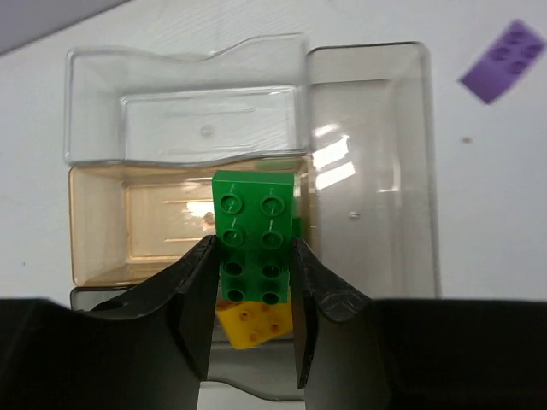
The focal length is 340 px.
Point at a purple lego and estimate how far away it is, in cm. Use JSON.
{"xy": [504, 60], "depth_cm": 25.6}
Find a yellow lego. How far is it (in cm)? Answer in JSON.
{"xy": [252, 326], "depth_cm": 23.4}
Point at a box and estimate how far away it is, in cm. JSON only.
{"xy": [376, 240], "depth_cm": 27.5}
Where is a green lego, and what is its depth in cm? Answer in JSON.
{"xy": [252, 214], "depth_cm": 13.1}
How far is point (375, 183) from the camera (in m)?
0.28
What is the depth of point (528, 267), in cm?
27.0
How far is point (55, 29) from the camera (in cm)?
28.3
